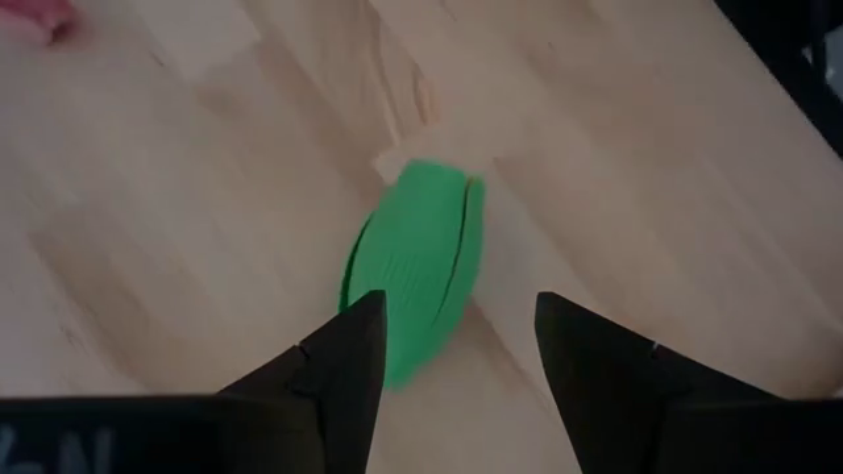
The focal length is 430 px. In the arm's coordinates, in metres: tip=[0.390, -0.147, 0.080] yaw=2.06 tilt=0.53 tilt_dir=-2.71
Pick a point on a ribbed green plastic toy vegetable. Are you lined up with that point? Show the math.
Ribbed green plastic toy vegetable: pixel (415, 263)
Spot straight below the gripper: (448, 317)
Offset right in the picture: about -0.012 m
Offset up in the picture: about 0.019 m
Picture right, in the arm's axes = (cos(yaw), sin(yaw)) = (cos(2.06), sin(2.06)) = (-0.470, 0.883)
Picture up, in the arm's axes = (-sin(yaw), cos(yaw)) = (-0.883, -0.470)
Move = offset right * picture right + offset up * picture up = -0.012 * (-0.470, 0.883) + 0.019 * (-0.883, -0.470) = (-0.011, -0.020) m
Goal = tip + move = (0.390, -0.147) + (-0.011, -0.020) = (0.379, -0.167) m
Length of the move = sqrt((-0.011)^2 + (-0.020)^2) = 0.023 m
Lined up (within 0.02 m)? 0.023 >= 0.02, so no
